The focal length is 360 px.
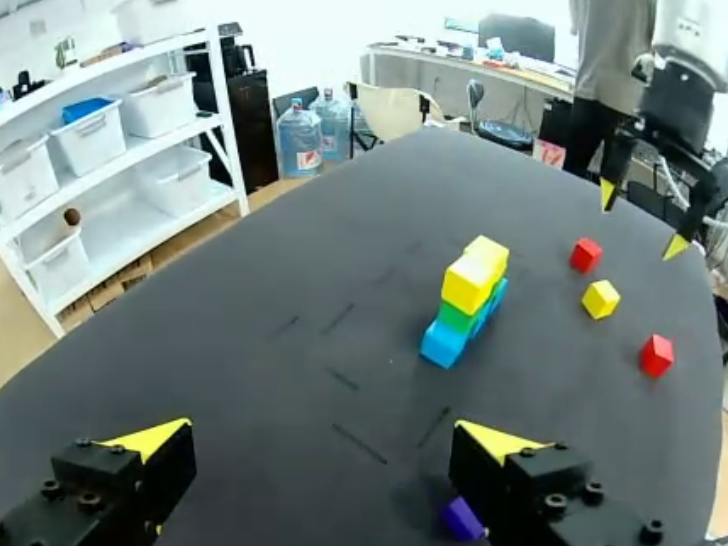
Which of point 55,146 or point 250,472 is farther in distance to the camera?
point 55,146

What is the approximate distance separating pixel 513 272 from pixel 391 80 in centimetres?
288.1

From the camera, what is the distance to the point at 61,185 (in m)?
0.959

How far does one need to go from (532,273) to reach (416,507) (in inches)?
11.78

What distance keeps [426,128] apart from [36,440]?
2.872 ft

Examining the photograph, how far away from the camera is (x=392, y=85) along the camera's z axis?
110.23 inches

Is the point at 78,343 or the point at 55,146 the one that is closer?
the point at 78,343

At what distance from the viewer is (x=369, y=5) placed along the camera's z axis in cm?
224.2

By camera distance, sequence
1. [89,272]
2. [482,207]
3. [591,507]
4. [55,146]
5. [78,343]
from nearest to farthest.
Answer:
[591,507], [78,343], [482,207], [55,146], [89,272]

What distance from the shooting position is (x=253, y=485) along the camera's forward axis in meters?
0.215

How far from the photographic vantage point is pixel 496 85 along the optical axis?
2517mm

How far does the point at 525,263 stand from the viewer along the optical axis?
0.413 metres

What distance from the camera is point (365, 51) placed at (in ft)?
8.012

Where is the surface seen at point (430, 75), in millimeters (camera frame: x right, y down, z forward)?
(615, -1714, 2739)

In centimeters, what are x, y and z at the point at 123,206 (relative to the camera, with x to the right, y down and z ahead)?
(-126.0, -38.1, 156.1)

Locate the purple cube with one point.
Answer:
[462, 519]

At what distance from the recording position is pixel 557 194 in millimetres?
566

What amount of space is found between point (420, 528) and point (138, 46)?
5.136 feet
